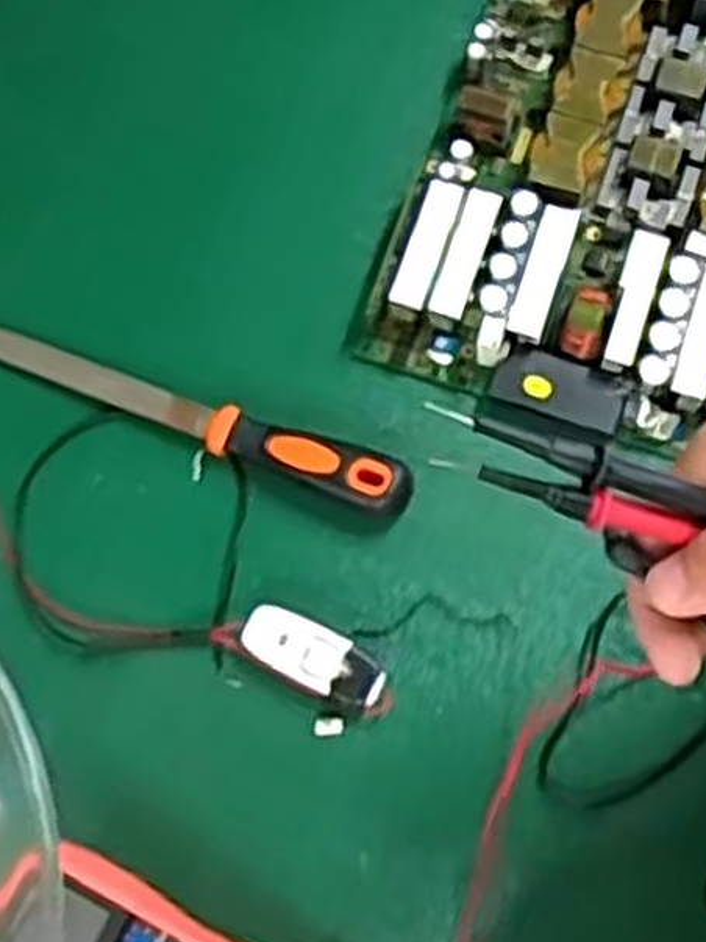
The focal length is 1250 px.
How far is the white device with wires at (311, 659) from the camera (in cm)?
60.0
